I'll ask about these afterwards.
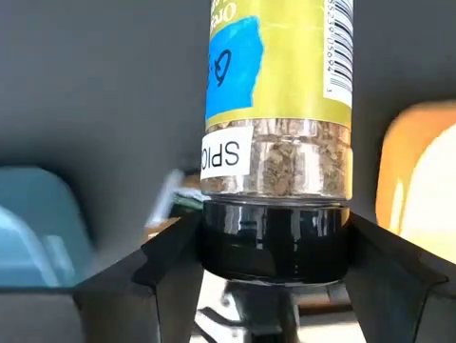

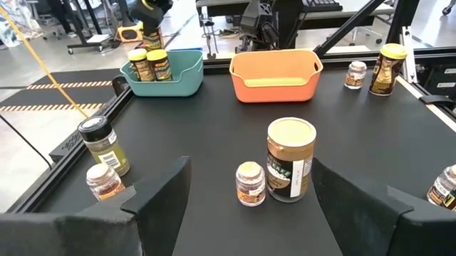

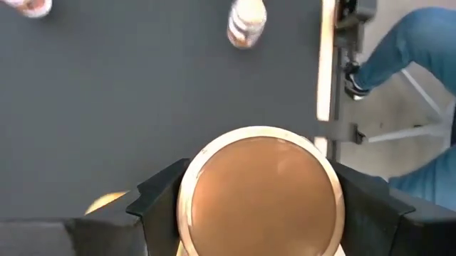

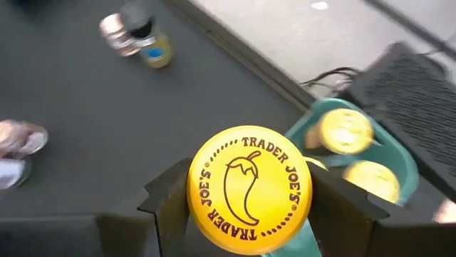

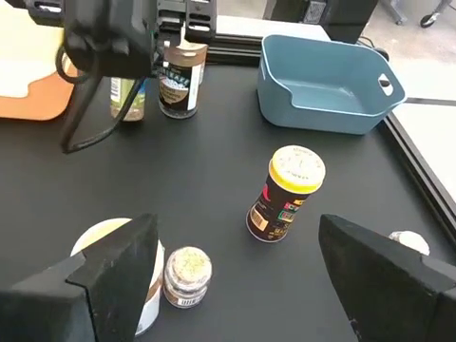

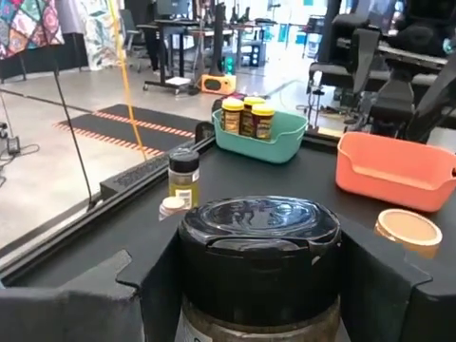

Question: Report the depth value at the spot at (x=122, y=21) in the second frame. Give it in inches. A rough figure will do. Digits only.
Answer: 152

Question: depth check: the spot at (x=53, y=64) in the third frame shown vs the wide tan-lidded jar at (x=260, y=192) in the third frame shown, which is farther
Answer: spot at (x=53, y=64) in the third frame shown

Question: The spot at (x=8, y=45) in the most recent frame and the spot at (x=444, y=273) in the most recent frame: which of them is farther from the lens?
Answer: spot at (x=8, y=45) in the most recent frame

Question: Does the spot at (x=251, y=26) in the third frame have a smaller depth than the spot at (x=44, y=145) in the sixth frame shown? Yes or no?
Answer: Yes.

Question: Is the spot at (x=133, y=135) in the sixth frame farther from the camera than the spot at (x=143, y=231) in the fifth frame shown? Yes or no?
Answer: Yes.

